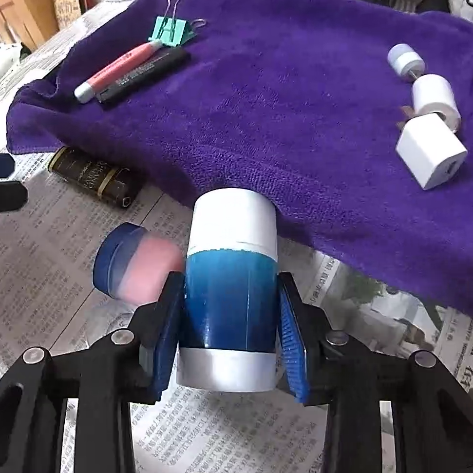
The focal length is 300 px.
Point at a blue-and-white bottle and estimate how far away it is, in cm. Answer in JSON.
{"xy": [232, 287], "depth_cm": 9.5}
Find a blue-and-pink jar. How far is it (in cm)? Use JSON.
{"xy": [137, 268], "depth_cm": 12.3}
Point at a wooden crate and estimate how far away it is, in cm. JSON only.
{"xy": [15, 0], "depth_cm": 55.0}
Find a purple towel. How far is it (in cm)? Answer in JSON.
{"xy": [297, 107], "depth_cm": 17.6}
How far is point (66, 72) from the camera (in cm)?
20.7
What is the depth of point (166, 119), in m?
0.186
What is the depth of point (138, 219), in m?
0.155
